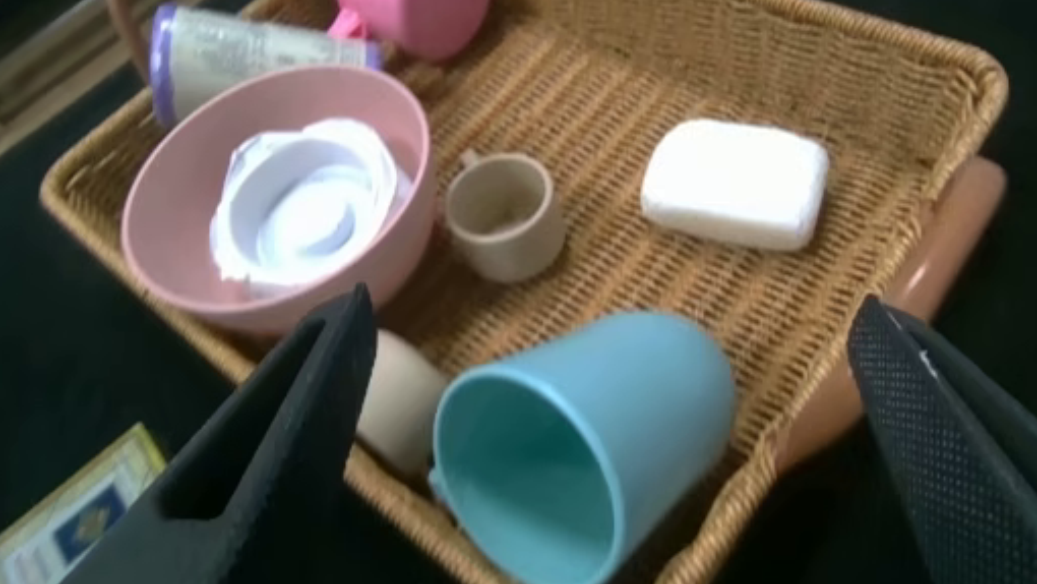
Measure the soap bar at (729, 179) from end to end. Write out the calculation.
Actual span ≈ 8.3 cm
Edge pixels: (648, 164), (822, 198)
Span in the image = sqrt((822 - 648)^2 + (198 - 164)^2) = 177 px
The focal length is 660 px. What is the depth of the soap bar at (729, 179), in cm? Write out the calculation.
Depth = focal length * actual span / span in the image = 660 * 8.3 / 177 = 30.9 cm
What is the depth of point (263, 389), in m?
0.09
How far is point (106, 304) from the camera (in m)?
0.41
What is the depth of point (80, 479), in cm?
34.5
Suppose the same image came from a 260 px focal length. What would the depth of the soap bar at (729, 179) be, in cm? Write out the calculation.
Depth = focal length * actual span / span in the image = 260 * 8.3 / 177 = 12.2 cm
